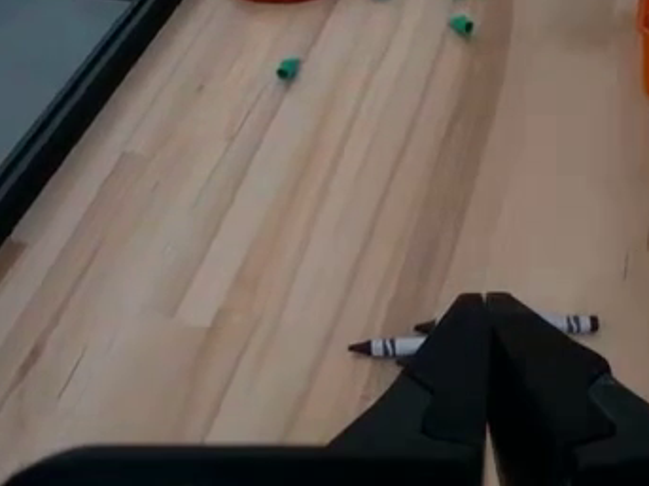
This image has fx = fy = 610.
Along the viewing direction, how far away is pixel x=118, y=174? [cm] It's about 42.8cm away.
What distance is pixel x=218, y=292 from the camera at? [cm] About 36.0cm from the camera.
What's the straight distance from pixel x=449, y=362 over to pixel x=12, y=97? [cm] Straight line: 213.7cm.
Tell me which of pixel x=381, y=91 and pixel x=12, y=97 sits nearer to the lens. Pixel x=381, y=91, by the look of it.
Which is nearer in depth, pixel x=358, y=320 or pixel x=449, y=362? Pixel x=449, y=362 is closest.
